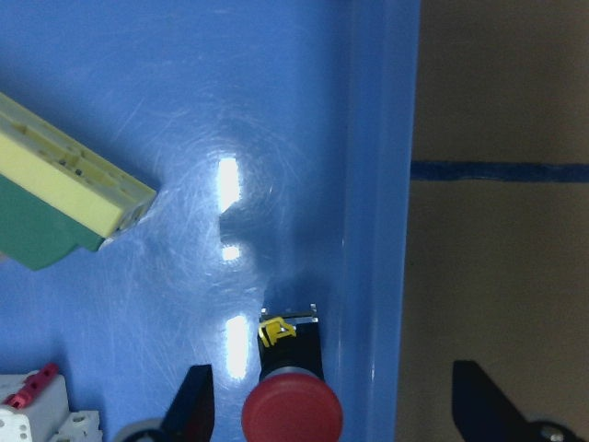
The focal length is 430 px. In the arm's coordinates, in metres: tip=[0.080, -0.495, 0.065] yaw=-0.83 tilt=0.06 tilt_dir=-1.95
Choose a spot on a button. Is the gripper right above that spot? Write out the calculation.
Button: pixel (292, 410)
Spot straight below the gripper: (321, 330)
Error right in the image: about -0.014 m
Error up in the image: about -0.010 m
Image right, in the arm's axes = (cos(yaw), sin(yaw)) = (cos(-0.83), sin(-0.83)) = (0.675, -0.738)
Image up, in the arm's axes = (-sin(yaw), cos(yaw)) = (0.738, 0.675)
Move = error right * image right + error up * image up = -0.014 * (0.675, -0.738) + (-0.010) * (0.738, 0.675) = (-0.017, 0.004) m
Target = tip + move = (0.080, -0.495) + (-0.017, 0.004) = (0.063, -0.491) m
Distance to move = sqrt((-0.017)^2 + 0.004^2) = 0.017 m
Lined up (within 0.02 m)? 0.017 < 0.02, so yes
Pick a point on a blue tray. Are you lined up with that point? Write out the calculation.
Blue tray: pixel (277, 91)
Spot straight below the gripper: (321, 330)
Error right in the image: about -0.018 m
Error up in the image: about 0.112 m
Image right, in the arm's axes = (cos(yaw), sin(yaw)) = (cos(-0.83), sin(-0.83)) = (0.675, -0.738)
Image up, in the arm's axes = (-sin(yaw), cos(yaw)) = (0.738, 0.675)
Move = error right * image right + error up * image up = -0.018 * (0.675, -0.738) + 0.112 * (0.738, 0.675) = (0.071, 0.089) m
Target = tip + move = (0.080, -0.495) + (0.071, 0.089) = (0.151, -0.406) m
Distance to move = sqrt(0.071^2 + 0.089^2) = 0.114 m
Lined up (within 0.02 m)? 0.114 >= 0.02, so no
